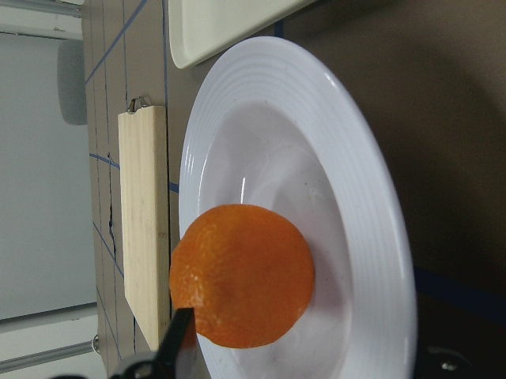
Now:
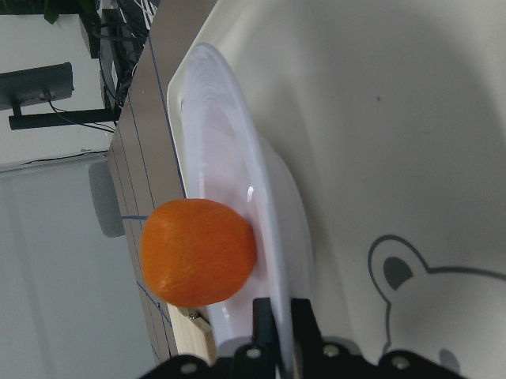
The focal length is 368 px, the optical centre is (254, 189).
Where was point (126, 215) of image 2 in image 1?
[92, 72]
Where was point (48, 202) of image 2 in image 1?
[9, 76]
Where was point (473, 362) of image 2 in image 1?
out of view
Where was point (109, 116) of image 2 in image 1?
out of view
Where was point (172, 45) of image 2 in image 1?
out of view
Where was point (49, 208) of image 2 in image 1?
[9, 82]
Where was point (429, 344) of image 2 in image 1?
out of view
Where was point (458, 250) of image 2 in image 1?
out of view
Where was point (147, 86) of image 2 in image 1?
out of view
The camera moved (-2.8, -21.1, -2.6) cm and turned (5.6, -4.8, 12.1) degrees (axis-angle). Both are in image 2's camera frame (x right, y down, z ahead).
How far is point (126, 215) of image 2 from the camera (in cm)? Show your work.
Match in image 1: (92, 72)
Lens distortion: small
Without the rotation = (92, 72) rotated by (-5.6, 4.8, -12.1) degrees = (114, 145)
Disparity in y = 145 - 215 = -70 px
Pixels from centre = 145 - 189 = -44 px
Depth = (focal length * move down - pixels from centre * move ahead) / disparity = (368 * (-21.1) - (-44) * (-2.6)) / (-70) = (-7764.8 - 114.4) / (-70) = -7879.2 / (-70) = 112.6 cm
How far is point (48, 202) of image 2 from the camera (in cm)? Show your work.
Match in image 1: (9, 76)
Lens distortion: small
Without the rotation = (9, 76) rotated by (-5.6, 4.8, -12.1) degrees = (42, 165)
Disparity in y = 165 - 202 = -37 px
Pixels from centre = 165 - 189 = -24 px
Depth = (focal length * move down - pixels from centre * move ahead) / disparity = (368 * (-21.1) - (-24) * (-2.6)) / (-37) = (-7764.8 - 62.4) / (-37) = -7827.2 / (-37) = 211.5 cm
